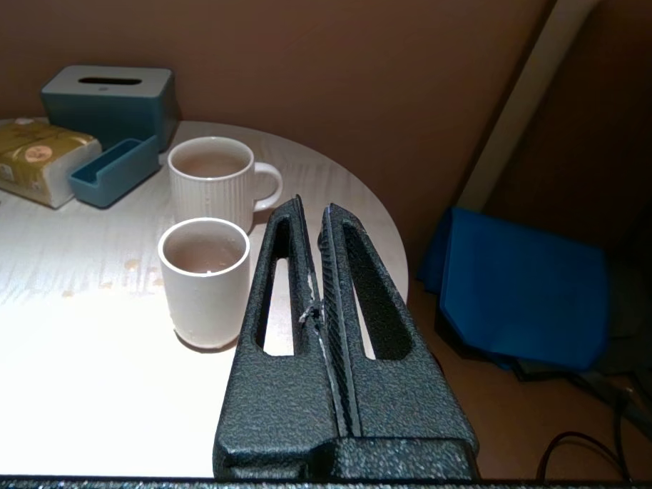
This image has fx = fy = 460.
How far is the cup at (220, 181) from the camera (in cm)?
53.8
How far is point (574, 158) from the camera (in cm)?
76.5
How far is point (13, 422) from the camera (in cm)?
36.1
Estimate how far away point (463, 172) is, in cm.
88.2
